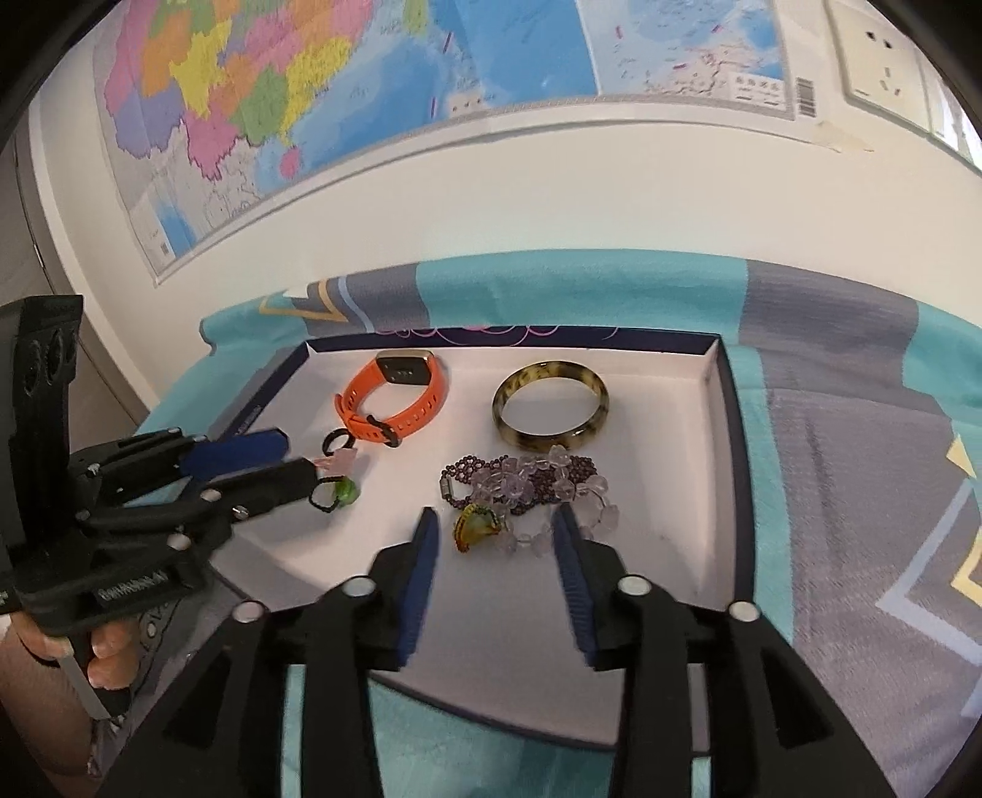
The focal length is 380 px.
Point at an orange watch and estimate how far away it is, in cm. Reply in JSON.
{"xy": [400, 367], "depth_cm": 23.3}
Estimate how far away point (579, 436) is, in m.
0.174
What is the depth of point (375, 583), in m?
0.079
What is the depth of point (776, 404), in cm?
16.3
